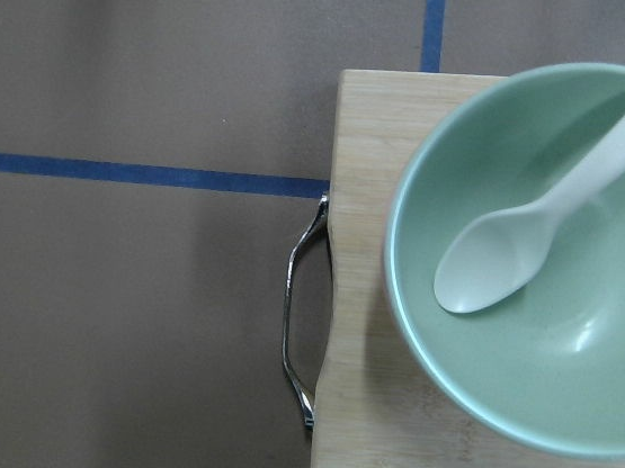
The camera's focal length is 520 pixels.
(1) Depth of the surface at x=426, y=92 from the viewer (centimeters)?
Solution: about 26.0 cm
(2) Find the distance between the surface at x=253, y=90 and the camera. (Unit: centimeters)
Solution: about 27.8 cm
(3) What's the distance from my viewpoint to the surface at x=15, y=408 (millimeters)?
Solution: about 266 mm
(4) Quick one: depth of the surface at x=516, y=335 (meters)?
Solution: about 0.226 m
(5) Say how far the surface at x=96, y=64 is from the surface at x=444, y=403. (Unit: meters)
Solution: about 0.251 m
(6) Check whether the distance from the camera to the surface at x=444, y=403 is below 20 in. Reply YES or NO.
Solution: YES
